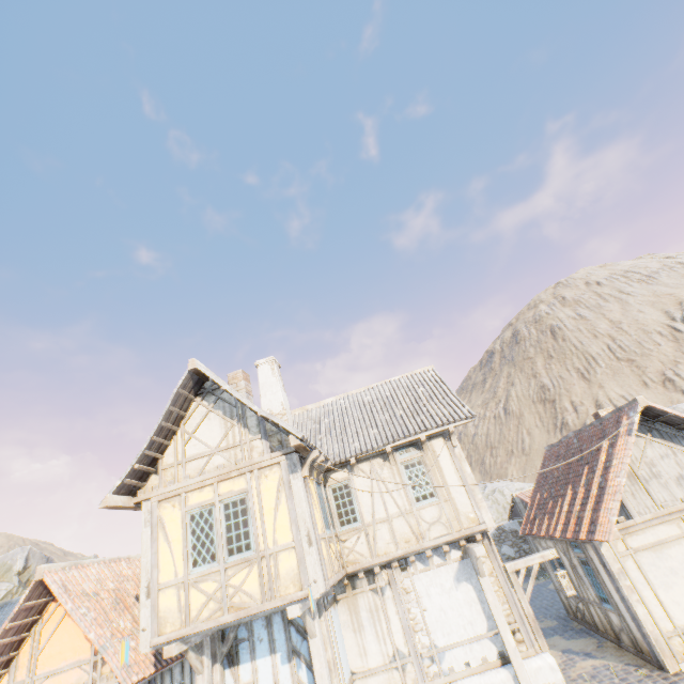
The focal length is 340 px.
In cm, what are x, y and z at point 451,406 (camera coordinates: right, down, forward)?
(378, 223, 1179)

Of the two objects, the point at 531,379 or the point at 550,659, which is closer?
the point at 550,659

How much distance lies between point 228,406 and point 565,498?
40.1 feet

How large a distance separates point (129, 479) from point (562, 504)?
14068 mm

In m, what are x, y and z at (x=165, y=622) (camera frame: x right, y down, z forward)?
(-3.84, 6.09, 7.43)

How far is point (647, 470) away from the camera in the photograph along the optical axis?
33.6 ft

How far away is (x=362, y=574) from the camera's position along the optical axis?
32.9 feet

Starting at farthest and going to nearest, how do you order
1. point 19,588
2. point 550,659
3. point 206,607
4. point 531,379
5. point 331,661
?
1. point 531,379
2. point 19,588
3. point 550,659
4. point 331,661
5. point 206,607

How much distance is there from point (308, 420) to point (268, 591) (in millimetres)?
6742

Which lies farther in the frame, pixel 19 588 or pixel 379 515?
pixel 19 588

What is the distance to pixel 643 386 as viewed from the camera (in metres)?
48.3

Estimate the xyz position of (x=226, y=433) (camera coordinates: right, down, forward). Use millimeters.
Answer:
(-3105, 2446, 9156)

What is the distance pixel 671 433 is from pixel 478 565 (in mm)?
7338

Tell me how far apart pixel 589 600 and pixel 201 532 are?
40.7ft

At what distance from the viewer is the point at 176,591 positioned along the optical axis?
767cm

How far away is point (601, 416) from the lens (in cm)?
1291

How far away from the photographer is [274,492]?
27.3 ft

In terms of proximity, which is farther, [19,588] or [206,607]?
[19,588]

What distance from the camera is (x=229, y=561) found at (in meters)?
7.79

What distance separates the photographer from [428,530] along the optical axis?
33.1ft

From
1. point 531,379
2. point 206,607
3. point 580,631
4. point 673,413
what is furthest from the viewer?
point 531,379

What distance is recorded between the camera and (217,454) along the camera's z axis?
29.4ft

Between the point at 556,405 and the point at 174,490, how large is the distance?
63.5 m
